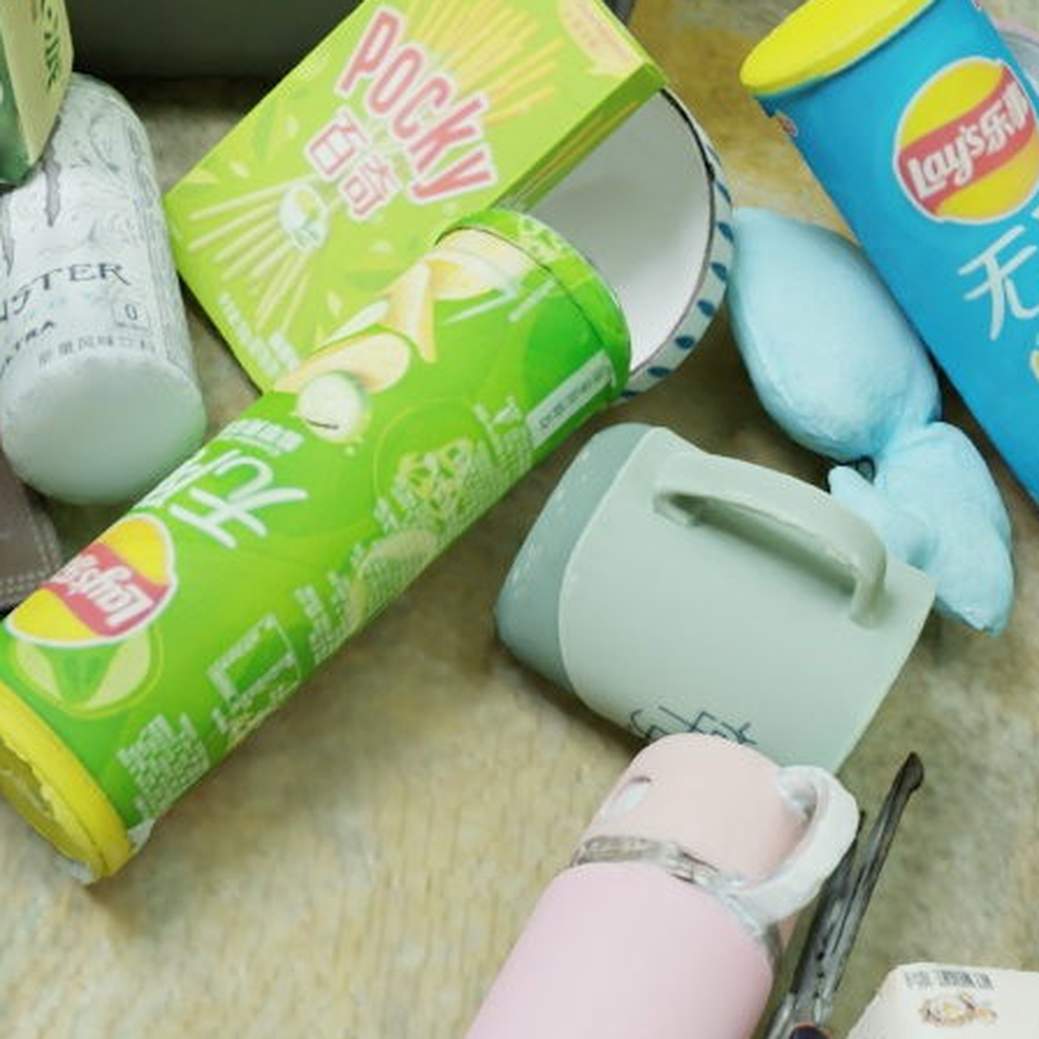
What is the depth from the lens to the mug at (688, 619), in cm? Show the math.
Opposite edges: (537, 516), (889, 692)
Actual size across the line of sight ≈ 11.2 cm
Size in the image = √((889 − 537)² + (692 − 516)²) = 394 px
Focal length ≈ 2130 px
Depth = focal length × actual size / size in the image = 2130 × 11.2 / 394 = 60.5 cm
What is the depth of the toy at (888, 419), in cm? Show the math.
Opposite edges: (737, 208), (1006, 623)
Actual size across the line of sight ≈ 16.1 cm
Size in the image = √((1006 − 737)² + (623 − 208)²) = 495 px
Depth = focal length × actual size / size in the image = 2130 × 16.1 / 495 = 69.3 cm
